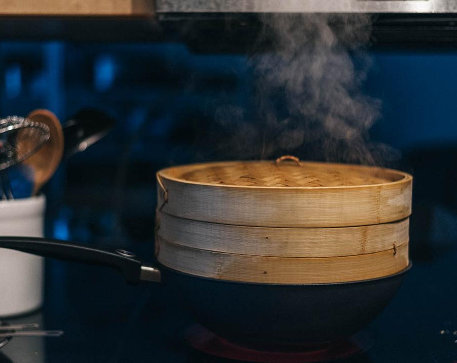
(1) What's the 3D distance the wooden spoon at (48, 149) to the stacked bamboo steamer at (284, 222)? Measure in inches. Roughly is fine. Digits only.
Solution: 16
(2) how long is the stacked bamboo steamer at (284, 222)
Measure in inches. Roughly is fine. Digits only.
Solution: 9
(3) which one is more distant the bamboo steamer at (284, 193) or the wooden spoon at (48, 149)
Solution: wooden spoon
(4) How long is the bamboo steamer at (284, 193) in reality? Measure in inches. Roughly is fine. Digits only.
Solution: 10
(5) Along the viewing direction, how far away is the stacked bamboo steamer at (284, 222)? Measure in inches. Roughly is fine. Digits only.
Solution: 31
